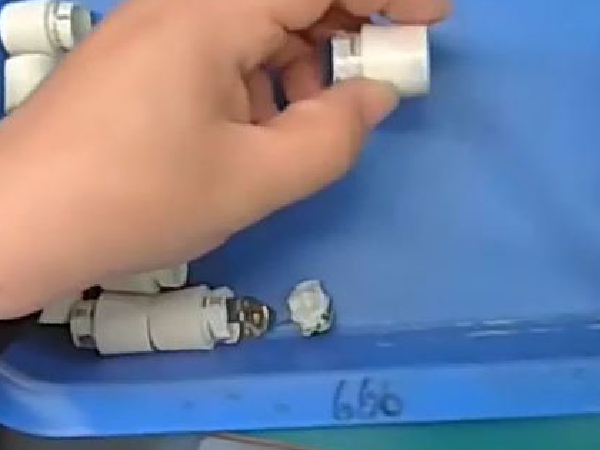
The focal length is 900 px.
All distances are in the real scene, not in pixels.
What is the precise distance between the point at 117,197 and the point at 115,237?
0.036 feet

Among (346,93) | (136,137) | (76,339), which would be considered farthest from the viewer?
(76,339)

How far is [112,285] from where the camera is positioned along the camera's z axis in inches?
12.08

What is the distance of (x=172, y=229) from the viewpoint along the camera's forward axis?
0.741 ft

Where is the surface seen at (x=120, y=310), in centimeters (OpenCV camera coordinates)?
(-6.1, 2.9, 30.5)

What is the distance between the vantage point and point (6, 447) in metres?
1.083

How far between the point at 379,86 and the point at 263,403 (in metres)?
0.102

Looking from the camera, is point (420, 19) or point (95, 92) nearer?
point (95, 92)

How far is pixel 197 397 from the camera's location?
276mm

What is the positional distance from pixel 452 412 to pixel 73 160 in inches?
5.38

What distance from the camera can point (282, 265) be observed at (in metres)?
0.318

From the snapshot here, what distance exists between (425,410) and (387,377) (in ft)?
0.050

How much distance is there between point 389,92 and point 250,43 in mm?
46

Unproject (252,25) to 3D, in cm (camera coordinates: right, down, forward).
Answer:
(-1.2, -4.9, 22.4)

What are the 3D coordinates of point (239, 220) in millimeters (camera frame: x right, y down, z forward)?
(-16, -1, 232)

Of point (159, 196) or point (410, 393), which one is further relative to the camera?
point (410, 393)

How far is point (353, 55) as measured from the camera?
0.252 m

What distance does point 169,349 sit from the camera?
303 millimetres

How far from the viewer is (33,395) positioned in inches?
11.10

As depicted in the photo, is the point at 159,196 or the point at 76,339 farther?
the point at 76,339

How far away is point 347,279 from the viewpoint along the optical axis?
319 mm

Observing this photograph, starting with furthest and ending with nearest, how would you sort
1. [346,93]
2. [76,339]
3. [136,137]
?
[76,339], [346,93], [136,137]

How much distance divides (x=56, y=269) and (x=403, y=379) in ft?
0.363
